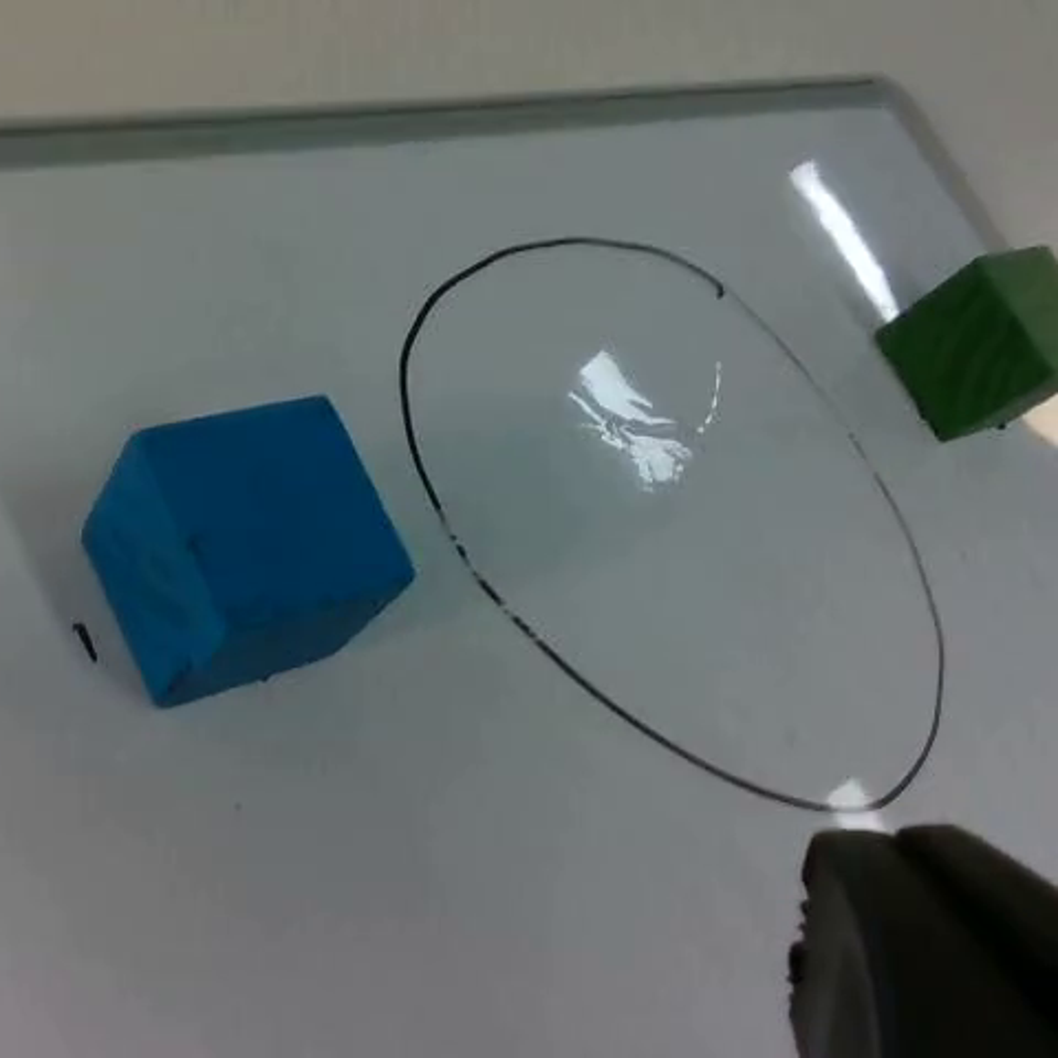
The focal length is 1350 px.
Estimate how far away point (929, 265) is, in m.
0.55
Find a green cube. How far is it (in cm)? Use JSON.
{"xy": [977, 336], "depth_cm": 48.1}
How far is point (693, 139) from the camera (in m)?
0.52
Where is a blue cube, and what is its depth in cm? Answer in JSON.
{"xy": [247, 541], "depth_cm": 28.1}
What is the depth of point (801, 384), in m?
0.48
